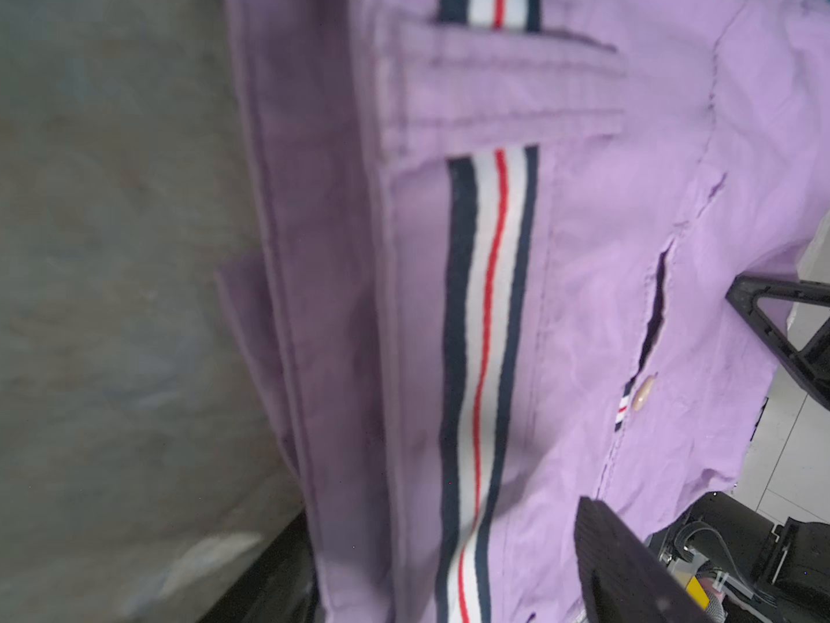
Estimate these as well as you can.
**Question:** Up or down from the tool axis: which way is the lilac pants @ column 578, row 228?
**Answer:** up

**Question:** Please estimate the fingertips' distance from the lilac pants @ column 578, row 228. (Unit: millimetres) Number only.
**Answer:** 67

